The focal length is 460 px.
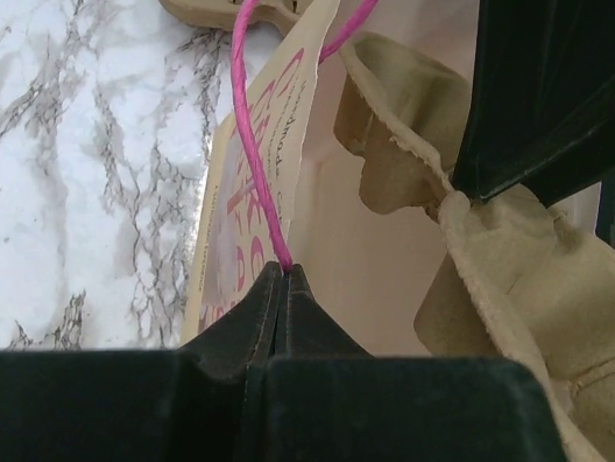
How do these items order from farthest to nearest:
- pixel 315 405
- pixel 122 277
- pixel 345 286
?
pixel 122 277 > pixel 345 286 > pixel 315 405

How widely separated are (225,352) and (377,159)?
0.370ft

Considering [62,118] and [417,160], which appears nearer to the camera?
[417,160]

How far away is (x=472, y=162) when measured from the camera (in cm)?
14.8

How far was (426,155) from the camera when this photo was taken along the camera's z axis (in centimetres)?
15.3

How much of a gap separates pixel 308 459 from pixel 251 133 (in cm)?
14.6

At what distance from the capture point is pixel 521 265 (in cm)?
15.4

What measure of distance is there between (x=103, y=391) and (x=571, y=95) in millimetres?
129

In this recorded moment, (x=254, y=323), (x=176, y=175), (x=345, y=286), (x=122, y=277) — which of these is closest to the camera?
(x=254, y=323)

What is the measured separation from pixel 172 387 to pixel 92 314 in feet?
1.340

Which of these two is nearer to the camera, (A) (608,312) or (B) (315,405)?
(B) (315,405)

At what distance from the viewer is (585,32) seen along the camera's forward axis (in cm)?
11.5

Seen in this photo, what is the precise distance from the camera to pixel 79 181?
42.0 centimetres

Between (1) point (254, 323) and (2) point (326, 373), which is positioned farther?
(1) point (254, 323)

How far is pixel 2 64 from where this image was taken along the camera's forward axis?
1.400 feet

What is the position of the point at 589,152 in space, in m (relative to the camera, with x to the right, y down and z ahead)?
(0.093, -0.026, 0.150)

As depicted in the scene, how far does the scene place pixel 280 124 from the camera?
0.156 m

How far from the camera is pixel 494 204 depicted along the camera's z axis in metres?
0.149

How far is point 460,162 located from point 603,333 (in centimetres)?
7.6

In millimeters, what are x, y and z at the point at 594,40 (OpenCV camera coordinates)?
(72, -48, 113)

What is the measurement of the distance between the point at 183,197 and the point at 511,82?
35.2cm

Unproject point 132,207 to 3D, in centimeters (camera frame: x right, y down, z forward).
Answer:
(-16.4, -2.2, 42.5)

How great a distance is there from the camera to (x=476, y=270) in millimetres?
120
